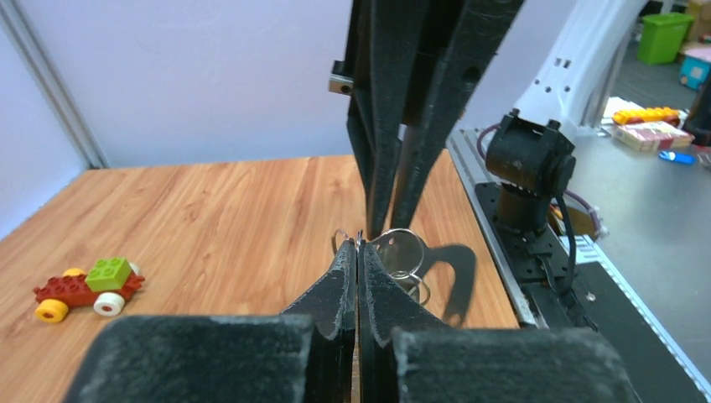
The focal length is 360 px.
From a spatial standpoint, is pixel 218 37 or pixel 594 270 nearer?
pixel 594 270

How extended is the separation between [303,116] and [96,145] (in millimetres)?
438

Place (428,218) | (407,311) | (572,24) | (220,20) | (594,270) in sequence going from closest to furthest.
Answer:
1. (407,311)
2. (572,24)
3. (594,270)
4. (428,218)
5. (220,20)

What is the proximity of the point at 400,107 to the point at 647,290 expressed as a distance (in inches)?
15.89

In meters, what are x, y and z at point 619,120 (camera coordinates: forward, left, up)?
(0.691, -0.495, 0.163)

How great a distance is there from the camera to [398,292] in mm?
93

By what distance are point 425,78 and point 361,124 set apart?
0.055m

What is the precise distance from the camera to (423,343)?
33 mm

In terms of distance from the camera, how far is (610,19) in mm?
351

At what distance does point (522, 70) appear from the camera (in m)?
0.686

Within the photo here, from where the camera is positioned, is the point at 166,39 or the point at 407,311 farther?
the point at 166,39

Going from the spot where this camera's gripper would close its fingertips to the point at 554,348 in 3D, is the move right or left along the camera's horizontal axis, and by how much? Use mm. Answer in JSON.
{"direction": "right", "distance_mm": 19}

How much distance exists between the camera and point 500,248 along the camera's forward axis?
45.9 cm

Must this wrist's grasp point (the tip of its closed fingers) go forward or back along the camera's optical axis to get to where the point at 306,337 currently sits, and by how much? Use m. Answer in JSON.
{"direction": "back", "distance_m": 0.116}

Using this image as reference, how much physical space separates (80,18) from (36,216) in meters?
0.341

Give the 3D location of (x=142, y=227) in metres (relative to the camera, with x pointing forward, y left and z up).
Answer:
(0.544, 0.333, -0.033)

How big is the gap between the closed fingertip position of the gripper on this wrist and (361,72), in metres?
0.087

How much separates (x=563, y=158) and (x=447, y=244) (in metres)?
0.169

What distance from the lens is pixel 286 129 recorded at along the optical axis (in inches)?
29.10

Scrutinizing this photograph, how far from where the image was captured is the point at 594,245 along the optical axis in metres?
0.451

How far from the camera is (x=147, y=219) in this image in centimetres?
56.0

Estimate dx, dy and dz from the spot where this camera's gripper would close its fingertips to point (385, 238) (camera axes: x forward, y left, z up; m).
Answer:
(0.018, -0.012, 0.002)

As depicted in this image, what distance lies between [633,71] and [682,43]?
20.48 inches

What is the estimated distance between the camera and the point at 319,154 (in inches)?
30.47

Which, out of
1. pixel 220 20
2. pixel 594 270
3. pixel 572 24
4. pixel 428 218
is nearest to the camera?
pixel 572 24

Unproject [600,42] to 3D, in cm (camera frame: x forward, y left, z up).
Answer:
(35.8, -23.9, 16.2)

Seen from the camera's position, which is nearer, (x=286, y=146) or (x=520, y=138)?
(x=520, y=138)
